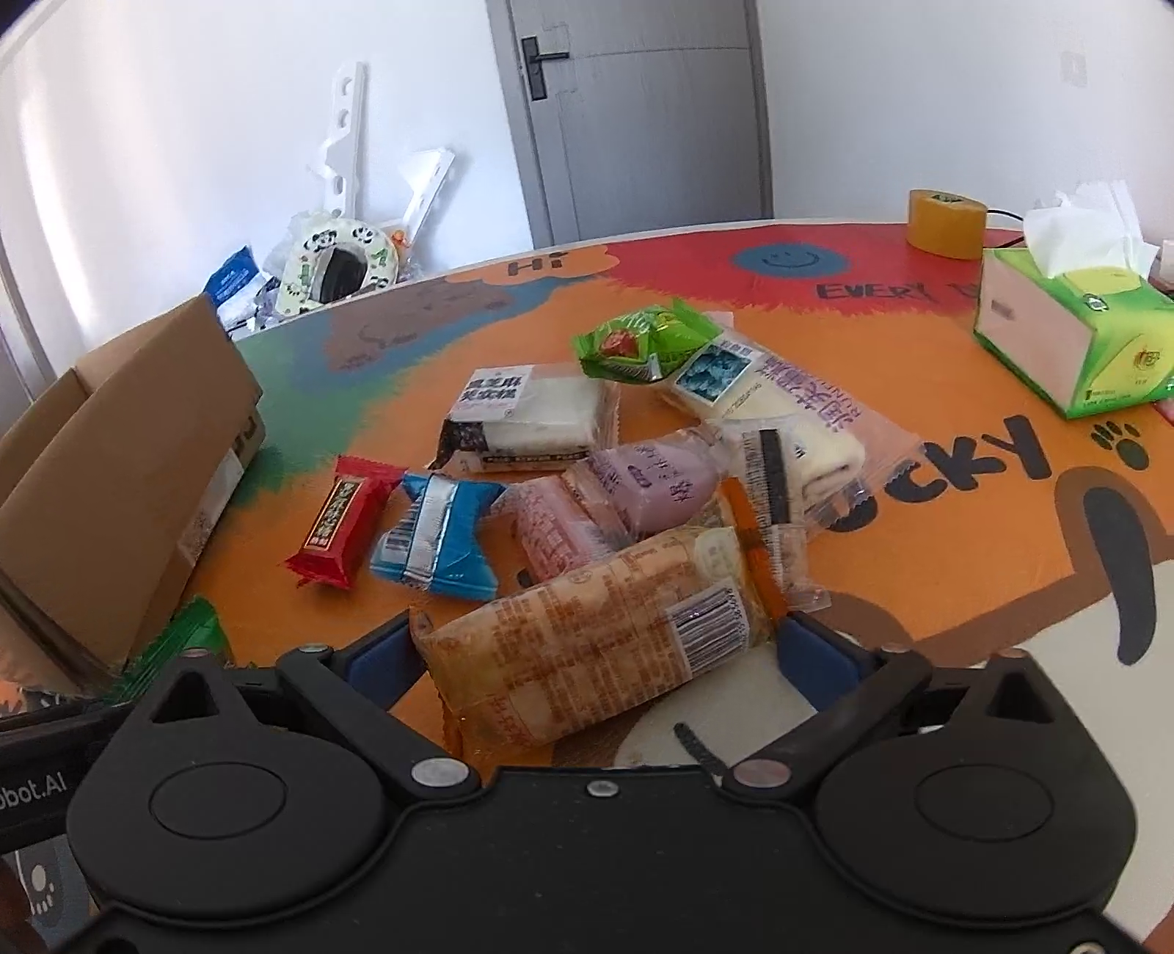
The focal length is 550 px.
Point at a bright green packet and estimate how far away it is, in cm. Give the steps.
Position in the image: (638, 344)
Opposite edges: (582, 369), (713, 321)
Size in the image = sqrt((713 - 582)^2 + (369 - 321)^2) = 140 px
Actual size ≈ 6.1 cm
Distance = focal length * actual size / size in the image = 550 * 6.1 / 140 = 24.0 cm
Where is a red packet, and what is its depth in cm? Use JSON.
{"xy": [338, 525], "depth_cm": 19.4}
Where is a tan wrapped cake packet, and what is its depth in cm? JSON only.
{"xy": [587, 638], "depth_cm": 12.9}
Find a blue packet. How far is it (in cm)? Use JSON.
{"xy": [439, 539], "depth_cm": 17.3}
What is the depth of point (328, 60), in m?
1.217
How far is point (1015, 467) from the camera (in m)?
0.188
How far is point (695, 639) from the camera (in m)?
0.135
